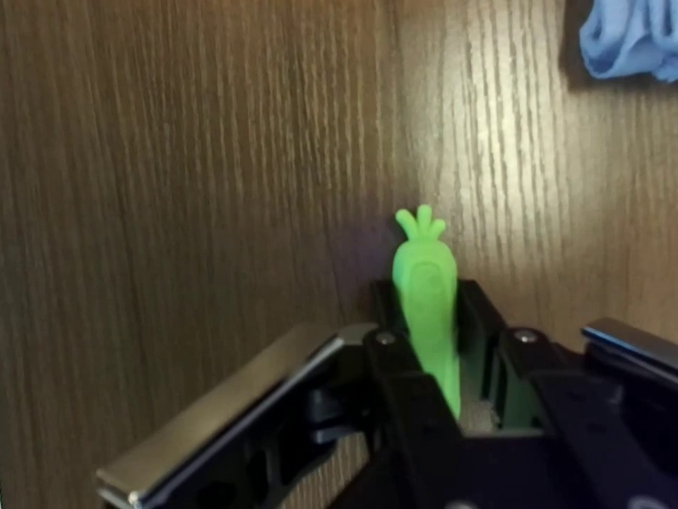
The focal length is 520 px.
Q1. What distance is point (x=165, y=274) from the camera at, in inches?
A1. About 7.4 inches from the camera.

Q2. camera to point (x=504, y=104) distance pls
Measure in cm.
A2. It's 17.8 centimeters away.

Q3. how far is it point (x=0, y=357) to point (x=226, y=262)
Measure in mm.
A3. About 92 millimeters, straight-line.

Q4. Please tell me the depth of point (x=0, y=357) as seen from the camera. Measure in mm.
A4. Estimated at 193 millimeters.

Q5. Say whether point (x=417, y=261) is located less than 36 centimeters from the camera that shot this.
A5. Yes.

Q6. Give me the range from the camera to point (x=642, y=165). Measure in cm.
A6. Looks like 17.9 centimeters.

